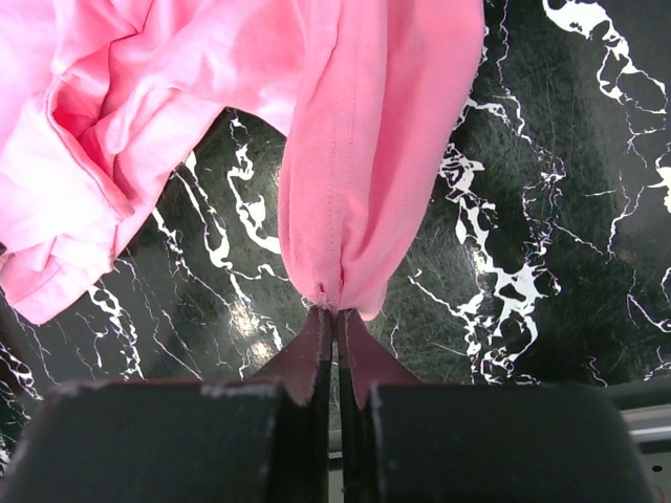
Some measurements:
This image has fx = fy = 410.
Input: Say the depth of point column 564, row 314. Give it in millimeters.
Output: 268 mm.
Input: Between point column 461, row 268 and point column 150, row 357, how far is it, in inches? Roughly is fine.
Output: 11 in.
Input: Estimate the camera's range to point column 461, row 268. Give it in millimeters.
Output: 270 mm.
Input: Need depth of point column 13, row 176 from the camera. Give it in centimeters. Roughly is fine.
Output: 29 cm.
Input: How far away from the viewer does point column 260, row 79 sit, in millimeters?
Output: 219 mm.
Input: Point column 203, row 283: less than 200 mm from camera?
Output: No.
